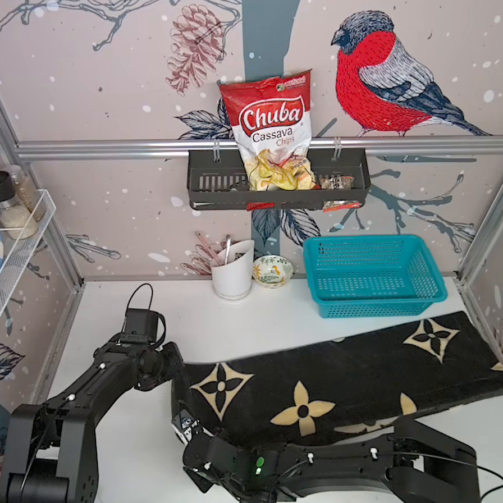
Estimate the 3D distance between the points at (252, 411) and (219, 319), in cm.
31.7
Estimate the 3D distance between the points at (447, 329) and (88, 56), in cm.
105.6
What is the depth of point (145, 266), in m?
1.25
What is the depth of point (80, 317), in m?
1.16
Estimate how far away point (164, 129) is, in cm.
95.1
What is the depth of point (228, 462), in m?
0.62
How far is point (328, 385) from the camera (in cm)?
97.1
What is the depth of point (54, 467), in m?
0.48
